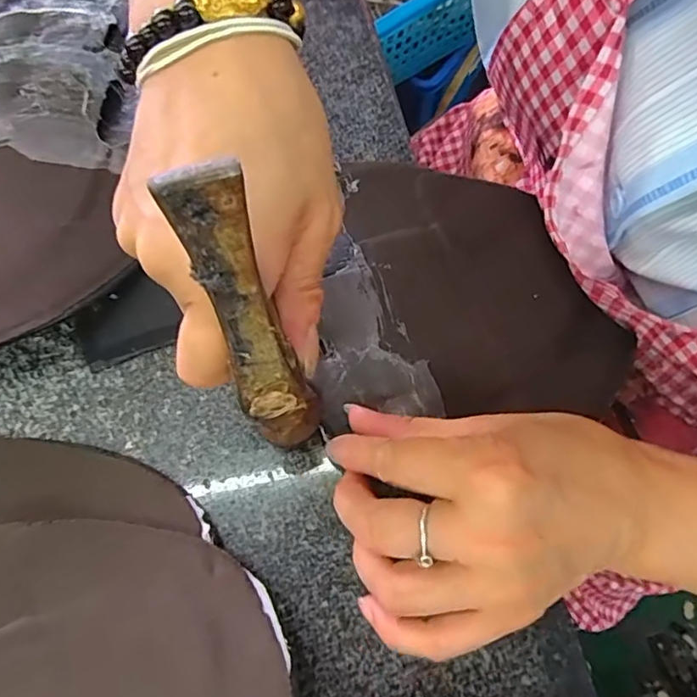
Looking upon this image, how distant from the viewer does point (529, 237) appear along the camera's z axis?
0.295 m

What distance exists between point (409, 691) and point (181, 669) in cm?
8.8

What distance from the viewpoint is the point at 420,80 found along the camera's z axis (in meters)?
0.725

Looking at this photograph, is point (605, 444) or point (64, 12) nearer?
point (605, 444)

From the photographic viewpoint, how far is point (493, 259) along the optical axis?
286 millimetres

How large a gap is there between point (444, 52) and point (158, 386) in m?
0.630

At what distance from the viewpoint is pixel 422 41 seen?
26.25 inches

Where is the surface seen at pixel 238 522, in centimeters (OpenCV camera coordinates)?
(-4.8, 7.5, 24.1)

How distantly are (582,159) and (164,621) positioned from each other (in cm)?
23.6

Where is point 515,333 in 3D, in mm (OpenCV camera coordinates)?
(80, -7, 268)

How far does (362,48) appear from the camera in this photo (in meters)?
0.339

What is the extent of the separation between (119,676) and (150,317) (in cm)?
15.0

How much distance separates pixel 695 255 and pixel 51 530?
275mm

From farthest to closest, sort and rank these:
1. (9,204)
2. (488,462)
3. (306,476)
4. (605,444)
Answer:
(9,204) > (306,476) > (605,444) > (488,462)

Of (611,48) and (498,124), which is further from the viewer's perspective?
(498,124)

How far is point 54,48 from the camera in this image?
30.6 cm

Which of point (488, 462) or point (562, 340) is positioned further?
point (562, 340)

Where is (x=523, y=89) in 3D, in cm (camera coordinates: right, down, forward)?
(7.6, -11.2, 24.2)

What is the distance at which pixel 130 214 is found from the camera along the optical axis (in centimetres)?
18.2

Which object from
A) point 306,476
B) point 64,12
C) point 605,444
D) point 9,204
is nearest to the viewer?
point 605,444

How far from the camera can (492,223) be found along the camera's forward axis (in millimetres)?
293

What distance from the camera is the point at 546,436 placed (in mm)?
203

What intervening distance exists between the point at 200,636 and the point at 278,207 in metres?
0.158
